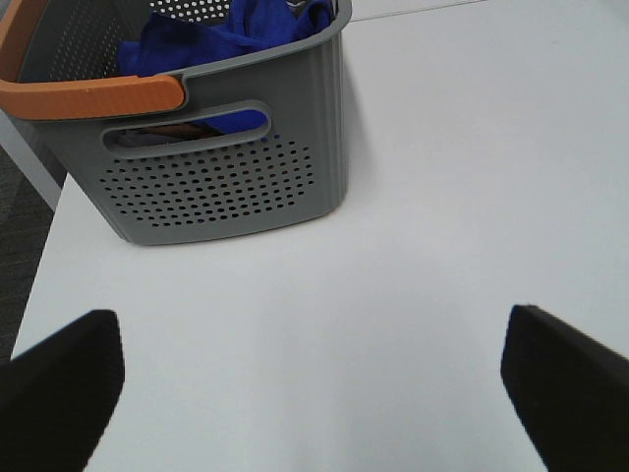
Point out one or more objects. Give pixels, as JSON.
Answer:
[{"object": "orange band", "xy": [89, 95]}]

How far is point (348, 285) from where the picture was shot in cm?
41.7

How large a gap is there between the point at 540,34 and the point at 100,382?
67.0 centimetres

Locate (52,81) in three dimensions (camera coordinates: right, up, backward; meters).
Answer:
(-0.224, 0.115, -0.421)

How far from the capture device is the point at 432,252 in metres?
0.430

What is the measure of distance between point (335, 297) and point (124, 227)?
0.200 metres

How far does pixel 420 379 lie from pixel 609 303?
163mm

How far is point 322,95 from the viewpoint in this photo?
0.355 m

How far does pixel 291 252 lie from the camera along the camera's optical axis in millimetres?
446

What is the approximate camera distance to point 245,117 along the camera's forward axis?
1.180 ft

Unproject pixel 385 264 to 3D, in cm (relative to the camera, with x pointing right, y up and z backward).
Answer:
(6.4, -4.4, -42.7)

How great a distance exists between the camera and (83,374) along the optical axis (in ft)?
0.331

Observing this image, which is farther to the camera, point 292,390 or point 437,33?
point 437,33

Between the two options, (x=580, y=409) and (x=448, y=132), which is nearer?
(x=580, y=409)

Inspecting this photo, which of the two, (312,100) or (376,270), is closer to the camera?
(312,100)

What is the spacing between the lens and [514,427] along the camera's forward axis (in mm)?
333

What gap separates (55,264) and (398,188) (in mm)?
339

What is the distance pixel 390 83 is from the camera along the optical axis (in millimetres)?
592
